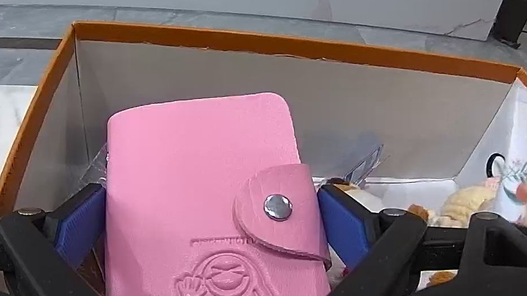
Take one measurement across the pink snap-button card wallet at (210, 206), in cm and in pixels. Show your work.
Actual size ≈ 5.9 cm
Opposite edges: (105, 209), (318, 203)
Apparent size = √((318 − 105)² + (209 − 203)²) = 213 px
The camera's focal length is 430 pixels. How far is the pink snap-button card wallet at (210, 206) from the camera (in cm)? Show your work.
Distance = focal length × actual size / apparent size = 430 × 5.9 / 213 = 11.9 cm
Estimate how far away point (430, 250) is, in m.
0.082
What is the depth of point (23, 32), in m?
1.135
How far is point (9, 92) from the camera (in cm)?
33.6
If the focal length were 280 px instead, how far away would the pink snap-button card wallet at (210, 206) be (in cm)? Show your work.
Distance = focal length × actual size / apparent size = 280 × 5.9 / 213 = 7.8 cm
